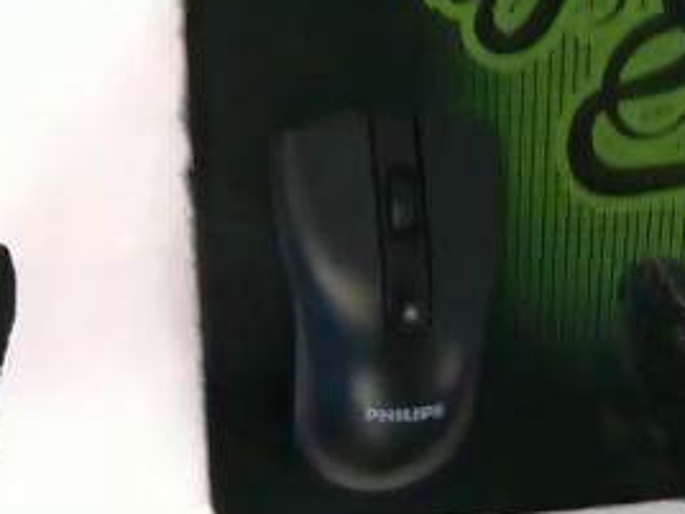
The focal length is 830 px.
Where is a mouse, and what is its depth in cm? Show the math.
Pixel: (389, 198)
Opposite edges: (388, 113), (388, 489)
Size in the image = 489 - 113 = 376 px
Real size ≈ 11.0 cm
Distance = focal length * real size / size in the image = 830 * 11.0 / 376 = 24.3 cm
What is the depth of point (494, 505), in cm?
25.9
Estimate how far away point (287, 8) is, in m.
0.213
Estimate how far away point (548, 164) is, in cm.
23.1
